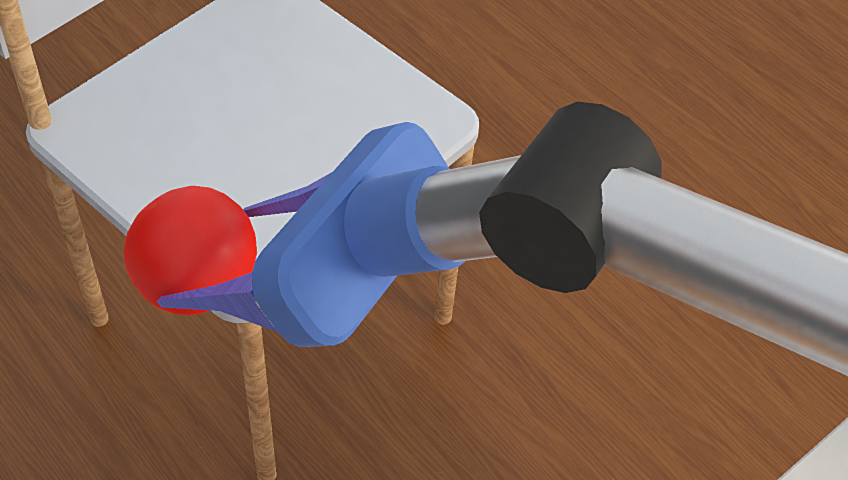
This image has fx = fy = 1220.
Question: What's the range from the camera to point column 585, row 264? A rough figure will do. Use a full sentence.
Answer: Measured from the camera, point column 585, row 264 is 0.5 m away.

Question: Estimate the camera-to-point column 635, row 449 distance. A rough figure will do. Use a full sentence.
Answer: Point column 635, row 449 appears at a camera distance of 1.8 m.

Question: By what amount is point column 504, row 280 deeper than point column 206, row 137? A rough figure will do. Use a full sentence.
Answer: Point column 504, row 280 is farther from the camera than point column 206, row 137 by 0.5 m.

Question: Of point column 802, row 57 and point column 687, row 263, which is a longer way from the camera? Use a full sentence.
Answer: From the camera's viewpoint, the farther of point column 802, row 57 and point column 687, row 263 is point column 802, row 57.

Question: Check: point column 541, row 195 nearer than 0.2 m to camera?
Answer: No.

